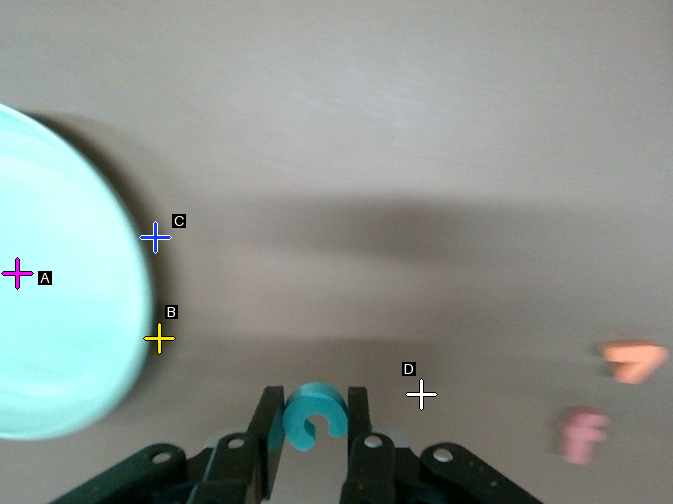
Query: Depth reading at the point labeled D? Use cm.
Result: ~24.0 centimetres.
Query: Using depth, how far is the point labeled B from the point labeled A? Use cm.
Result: ~9.3 centimetres.
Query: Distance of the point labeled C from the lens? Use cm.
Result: ~23.5 centimetres.
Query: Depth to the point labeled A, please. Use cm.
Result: ~24.4 centimetres.
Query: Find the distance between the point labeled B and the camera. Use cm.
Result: ~25.0 centimetres.
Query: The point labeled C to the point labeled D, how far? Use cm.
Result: ~18.1 centimetres.
